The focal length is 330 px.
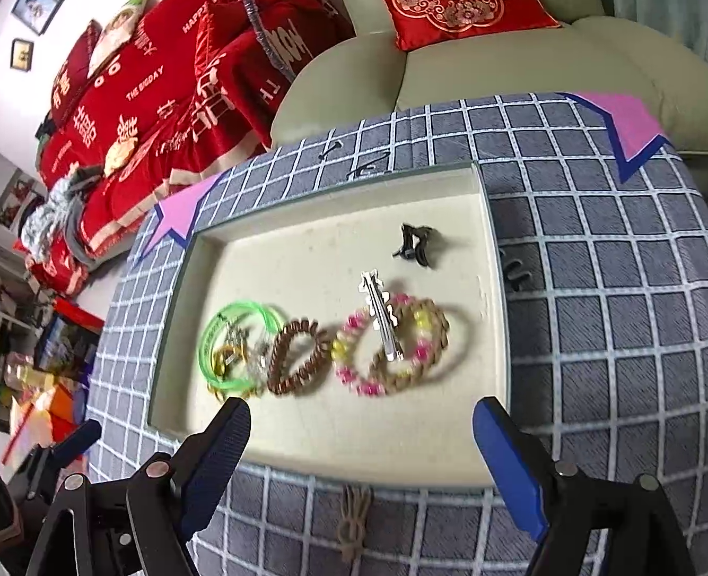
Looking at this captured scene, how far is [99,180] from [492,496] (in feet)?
6.933

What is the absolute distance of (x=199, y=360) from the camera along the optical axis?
25.3 centimetres

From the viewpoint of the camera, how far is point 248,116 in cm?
71.5

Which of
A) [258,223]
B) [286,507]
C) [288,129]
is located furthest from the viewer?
[288,129]

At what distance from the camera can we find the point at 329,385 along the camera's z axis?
0.220m

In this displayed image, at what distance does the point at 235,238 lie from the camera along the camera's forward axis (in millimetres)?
334

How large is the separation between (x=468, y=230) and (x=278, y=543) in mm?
274

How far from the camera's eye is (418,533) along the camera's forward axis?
154 millimetres

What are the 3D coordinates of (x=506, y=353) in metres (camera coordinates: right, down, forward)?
(0.080, 0.033, 0.156)

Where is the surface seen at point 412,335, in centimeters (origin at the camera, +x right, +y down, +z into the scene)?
(3.7, 3.0, 20.5)

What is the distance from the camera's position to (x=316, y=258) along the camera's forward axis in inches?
10.86

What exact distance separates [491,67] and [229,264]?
578 mm

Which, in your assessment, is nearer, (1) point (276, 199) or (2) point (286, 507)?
(2) point (286, 507)

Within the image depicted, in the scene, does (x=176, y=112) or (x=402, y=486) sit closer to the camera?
(x=402, y=486)

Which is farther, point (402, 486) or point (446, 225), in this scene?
point (446, 225)

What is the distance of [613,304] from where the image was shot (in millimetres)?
166

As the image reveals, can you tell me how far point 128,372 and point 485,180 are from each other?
460mm

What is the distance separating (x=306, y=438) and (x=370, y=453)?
4.9 cm

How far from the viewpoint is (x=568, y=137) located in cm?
23.2

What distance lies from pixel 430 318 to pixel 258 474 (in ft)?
0.570

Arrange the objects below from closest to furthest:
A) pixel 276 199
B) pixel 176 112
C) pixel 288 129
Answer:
1. pixel 276 199
2. pixel 288 129
3. pixel 176 112

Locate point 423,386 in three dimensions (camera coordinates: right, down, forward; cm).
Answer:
(4.3, 6.1, 19.5)

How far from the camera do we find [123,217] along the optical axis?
3.767ft
